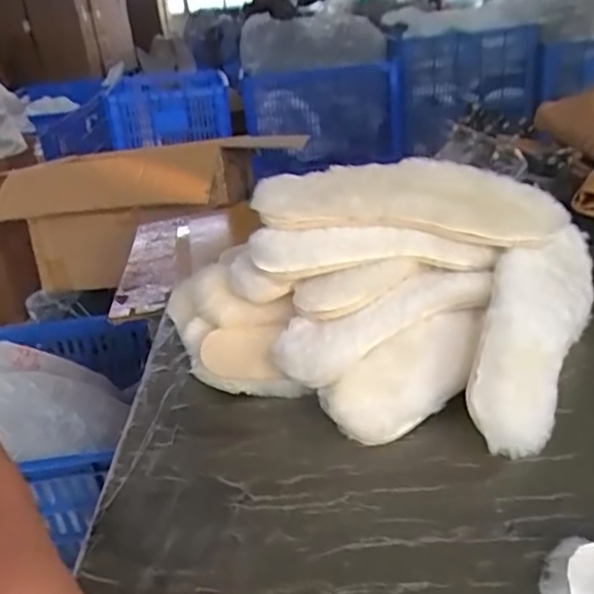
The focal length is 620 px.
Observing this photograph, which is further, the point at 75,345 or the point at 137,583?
the point at 75,345

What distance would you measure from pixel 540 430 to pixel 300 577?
0.197m

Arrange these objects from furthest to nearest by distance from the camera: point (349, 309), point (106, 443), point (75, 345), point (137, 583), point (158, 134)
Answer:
point (158, 134) → point (75, 345) → point (106, 443) → point (349, 309) → point (137, 583)

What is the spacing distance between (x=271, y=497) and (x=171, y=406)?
0.457 feet

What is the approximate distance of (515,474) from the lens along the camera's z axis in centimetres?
42.7

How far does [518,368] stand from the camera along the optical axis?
0.444 metres

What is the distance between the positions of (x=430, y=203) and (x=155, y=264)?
1.725 ft

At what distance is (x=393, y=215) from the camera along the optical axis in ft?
1.692

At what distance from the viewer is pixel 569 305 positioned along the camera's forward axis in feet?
1.655

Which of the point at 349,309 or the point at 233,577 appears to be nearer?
the point at 233,577

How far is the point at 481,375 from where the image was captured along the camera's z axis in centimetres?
44.2

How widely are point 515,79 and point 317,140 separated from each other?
936 millimetres

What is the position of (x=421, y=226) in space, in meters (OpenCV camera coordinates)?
(0.103, -0.059, 0.515)

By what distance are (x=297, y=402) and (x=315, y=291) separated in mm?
93

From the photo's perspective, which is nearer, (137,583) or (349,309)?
(137,583)

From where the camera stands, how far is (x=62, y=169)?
4.035 feet

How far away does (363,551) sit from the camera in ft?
1.244

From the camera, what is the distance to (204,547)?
1.277 ft

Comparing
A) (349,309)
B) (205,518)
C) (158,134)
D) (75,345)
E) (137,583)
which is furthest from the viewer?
(158,134)

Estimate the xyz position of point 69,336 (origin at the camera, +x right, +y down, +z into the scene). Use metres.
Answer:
(-0.413, 0.072, 1.133)

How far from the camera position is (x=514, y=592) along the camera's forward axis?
34.7 cm

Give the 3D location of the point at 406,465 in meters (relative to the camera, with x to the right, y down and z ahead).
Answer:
(0.078, 0.120, 0.441)

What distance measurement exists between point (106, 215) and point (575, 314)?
0.942 m
